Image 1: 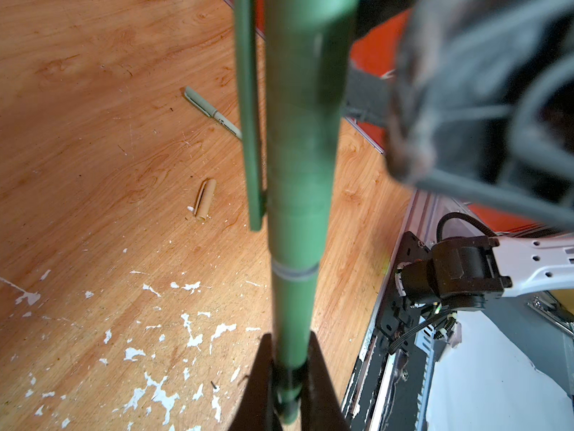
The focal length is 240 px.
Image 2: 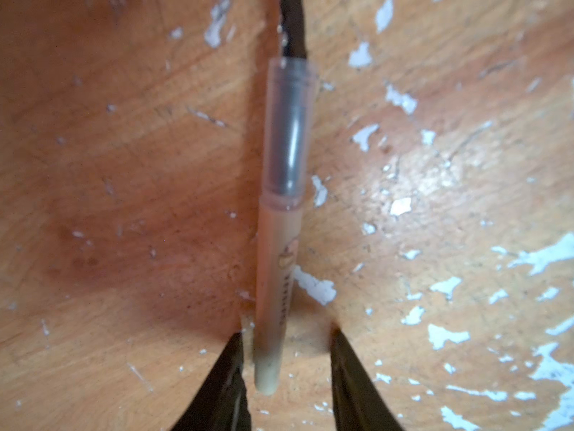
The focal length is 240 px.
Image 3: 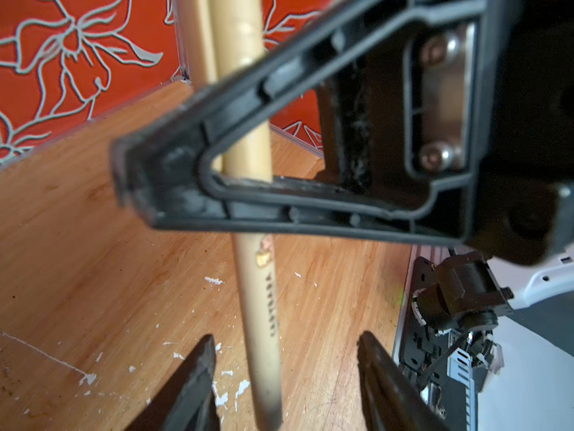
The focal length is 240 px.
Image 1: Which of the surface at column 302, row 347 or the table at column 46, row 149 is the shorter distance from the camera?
The surface at column 302, row 347
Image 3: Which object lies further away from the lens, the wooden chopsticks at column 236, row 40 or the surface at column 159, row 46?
The surface at column 159, row 46
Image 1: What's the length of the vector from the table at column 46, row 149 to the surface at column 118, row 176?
7.8 cm
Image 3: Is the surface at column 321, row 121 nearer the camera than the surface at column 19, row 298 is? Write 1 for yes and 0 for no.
1
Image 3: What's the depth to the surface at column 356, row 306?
41.4 cm
